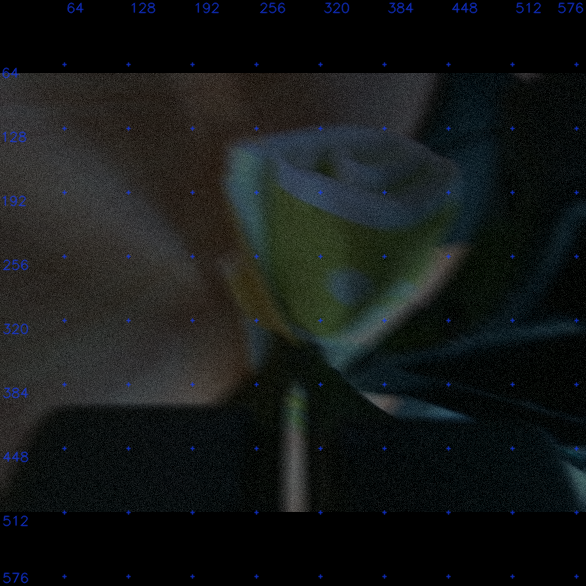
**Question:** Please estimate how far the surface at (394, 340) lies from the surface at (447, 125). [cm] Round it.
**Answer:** approximately 7 cm

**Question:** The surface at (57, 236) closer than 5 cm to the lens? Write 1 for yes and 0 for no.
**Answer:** 0

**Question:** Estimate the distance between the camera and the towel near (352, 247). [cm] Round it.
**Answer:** approximately 10 cm

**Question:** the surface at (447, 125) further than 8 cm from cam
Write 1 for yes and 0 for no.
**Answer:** 1

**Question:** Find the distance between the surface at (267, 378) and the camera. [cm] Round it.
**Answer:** approximately 10 cm

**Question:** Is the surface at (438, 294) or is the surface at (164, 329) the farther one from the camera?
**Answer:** the surface at (164, 329)

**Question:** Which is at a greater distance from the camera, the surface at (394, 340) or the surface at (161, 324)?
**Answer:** the surface at (161, 324)

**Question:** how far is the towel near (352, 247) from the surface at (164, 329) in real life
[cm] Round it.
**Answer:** approximately 7 cm

